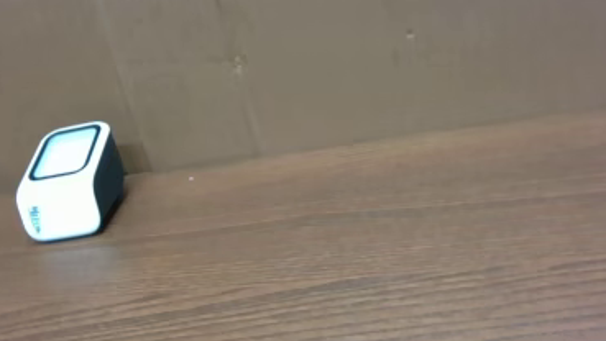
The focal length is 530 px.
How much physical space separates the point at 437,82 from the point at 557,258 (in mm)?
260

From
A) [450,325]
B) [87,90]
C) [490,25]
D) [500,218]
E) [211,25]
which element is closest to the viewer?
[450,325]

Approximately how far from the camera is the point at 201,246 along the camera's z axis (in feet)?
1.610

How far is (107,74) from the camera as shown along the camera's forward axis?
63.5 centimetres

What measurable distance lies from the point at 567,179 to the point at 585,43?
0.167 m

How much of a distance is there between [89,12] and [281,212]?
0.328 meters

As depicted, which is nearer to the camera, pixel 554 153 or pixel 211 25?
pixel 554 153

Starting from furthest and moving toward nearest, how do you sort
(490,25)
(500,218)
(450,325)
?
(490,25)
(500,218)
(450,325)

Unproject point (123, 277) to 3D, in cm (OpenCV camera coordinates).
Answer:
(-16.1, 9.6, 46.7)

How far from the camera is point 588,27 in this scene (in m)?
0.543

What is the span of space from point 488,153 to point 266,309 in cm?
28.5

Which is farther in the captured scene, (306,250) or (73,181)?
(73,181)

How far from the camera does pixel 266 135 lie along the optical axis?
0.644 metres

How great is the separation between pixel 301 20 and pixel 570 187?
30.9 centimetres

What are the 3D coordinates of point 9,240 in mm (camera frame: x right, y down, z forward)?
(-335, 80, 584)

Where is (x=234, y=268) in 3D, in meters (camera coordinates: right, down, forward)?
(-0.059, 0.083, 0.447)

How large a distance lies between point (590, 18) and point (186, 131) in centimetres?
45.4

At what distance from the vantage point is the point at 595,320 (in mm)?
326

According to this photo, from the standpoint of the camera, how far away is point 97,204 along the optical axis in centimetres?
54.0

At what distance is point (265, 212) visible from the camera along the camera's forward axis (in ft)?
1.724

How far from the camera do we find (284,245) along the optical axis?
46.3cm

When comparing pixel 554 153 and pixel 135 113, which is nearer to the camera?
pixel 554 153

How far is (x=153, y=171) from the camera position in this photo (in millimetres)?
687
